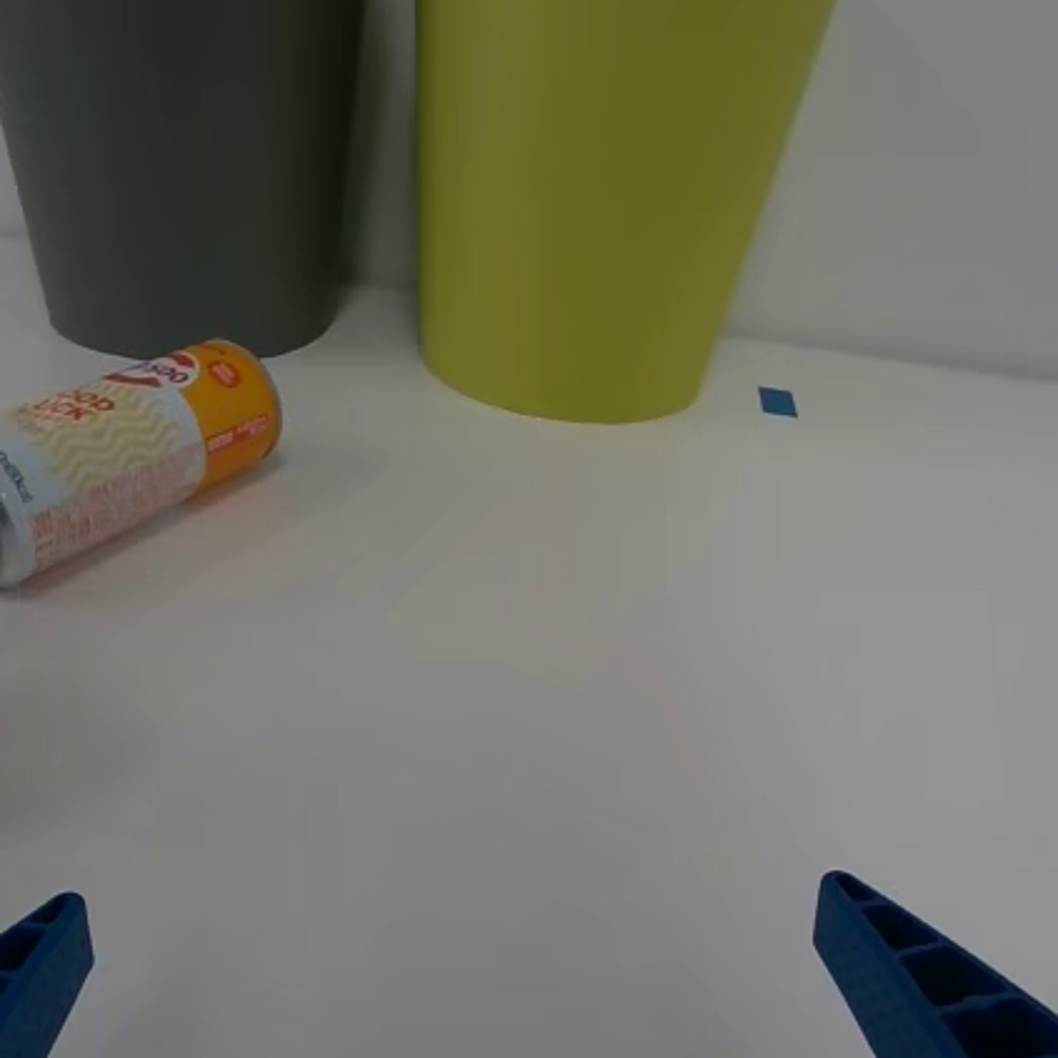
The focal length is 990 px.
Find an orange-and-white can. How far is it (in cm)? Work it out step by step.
Pixel: (43, 483)
Opposite edges: (67, 390), (132, 525)
Size in the image = sqrt((132 - 67)^2 + (525 - 390)^2) = 150 px
Real size ≈ 5.2 cm
Depth = focal length * real size / size in the image = 990 * 5.2 / 150 = 34.3 cm
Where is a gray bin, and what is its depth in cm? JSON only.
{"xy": [171, 66], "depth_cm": 41.7}
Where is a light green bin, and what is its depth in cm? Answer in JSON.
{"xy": [609, 88], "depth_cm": 39.0}
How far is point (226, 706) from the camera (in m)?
0.30
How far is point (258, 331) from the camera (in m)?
0.51
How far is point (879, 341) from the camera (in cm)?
61.5
